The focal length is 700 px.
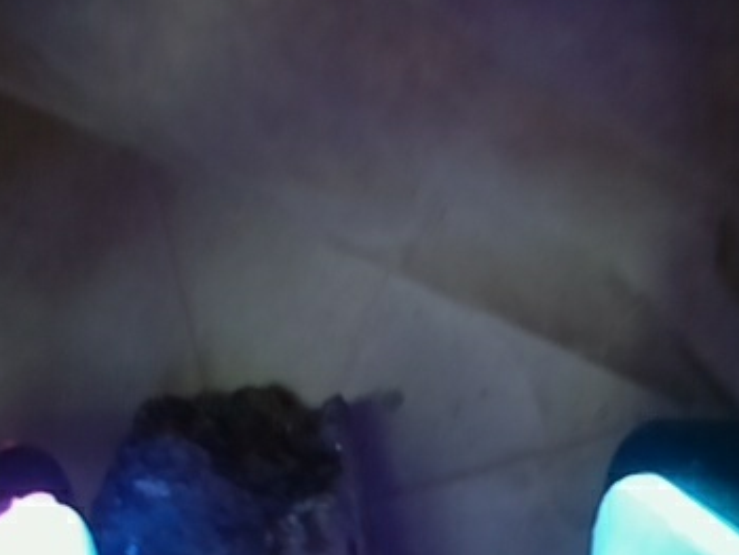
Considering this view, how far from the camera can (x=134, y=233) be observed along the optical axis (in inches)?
3.83

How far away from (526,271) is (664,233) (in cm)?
1.8

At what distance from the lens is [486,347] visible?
9.1 cm

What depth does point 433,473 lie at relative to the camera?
88 mm

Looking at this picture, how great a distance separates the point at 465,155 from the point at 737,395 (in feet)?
0.147

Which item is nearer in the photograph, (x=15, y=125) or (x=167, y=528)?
(x=167, y=528)

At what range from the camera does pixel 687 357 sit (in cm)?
8.9

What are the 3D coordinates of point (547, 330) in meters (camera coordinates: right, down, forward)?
(0.023, 0.007, 0.091)

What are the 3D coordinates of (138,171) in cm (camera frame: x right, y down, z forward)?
(-3.4, -1.5, 9.9)

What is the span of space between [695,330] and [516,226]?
0.083 feet

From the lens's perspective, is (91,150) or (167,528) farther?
(91,150)

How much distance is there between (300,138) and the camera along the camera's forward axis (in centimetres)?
9.6

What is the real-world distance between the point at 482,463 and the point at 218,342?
3.7cm

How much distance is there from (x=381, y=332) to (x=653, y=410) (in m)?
0.035

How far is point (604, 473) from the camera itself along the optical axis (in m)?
0.087

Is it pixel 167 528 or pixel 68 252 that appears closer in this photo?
pixel 167 528

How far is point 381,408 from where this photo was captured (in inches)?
3.56

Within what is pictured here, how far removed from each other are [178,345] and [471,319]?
0.129 ft

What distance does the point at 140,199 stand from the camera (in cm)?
9.8

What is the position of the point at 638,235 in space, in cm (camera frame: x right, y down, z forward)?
(3.4, -0.5, 9.0)

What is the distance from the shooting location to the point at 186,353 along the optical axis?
9.3 centimetres
